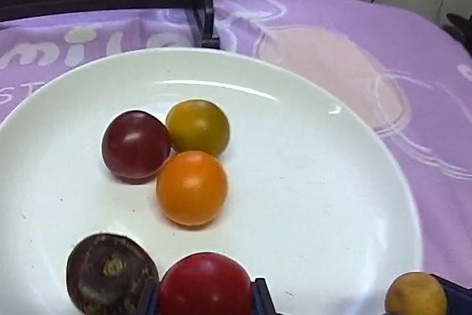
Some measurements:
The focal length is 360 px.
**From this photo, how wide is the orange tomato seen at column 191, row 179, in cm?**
3.6

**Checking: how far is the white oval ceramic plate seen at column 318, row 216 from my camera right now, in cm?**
21.4

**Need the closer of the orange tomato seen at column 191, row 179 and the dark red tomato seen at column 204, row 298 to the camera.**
dark red tomato

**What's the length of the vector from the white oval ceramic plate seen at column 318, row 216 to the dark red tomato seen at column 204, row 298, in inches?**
5.2

